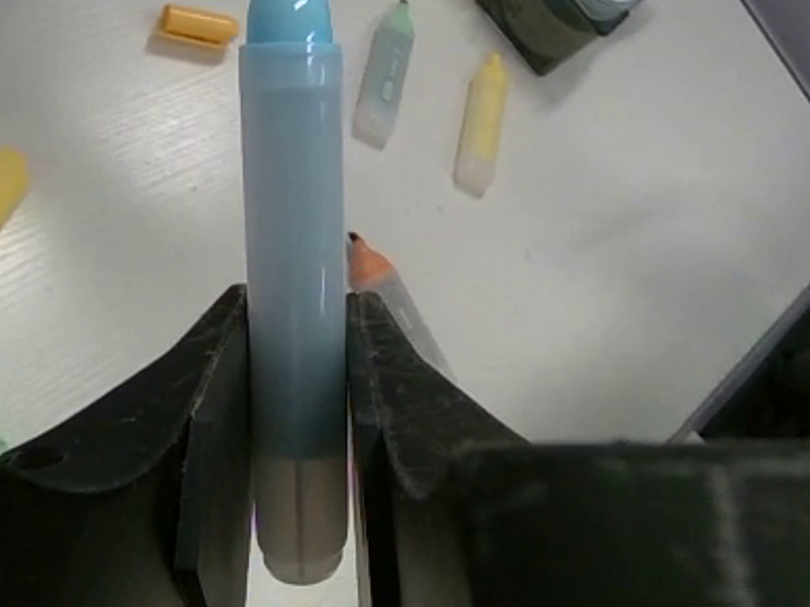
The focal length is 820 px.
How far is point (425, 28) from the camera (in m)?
0.53
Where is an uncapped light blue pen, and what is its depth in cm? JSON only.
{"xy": [291, 183], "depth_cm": 11.0}
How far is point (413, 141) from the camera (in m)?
0.49
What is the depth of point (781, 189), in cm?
63.4
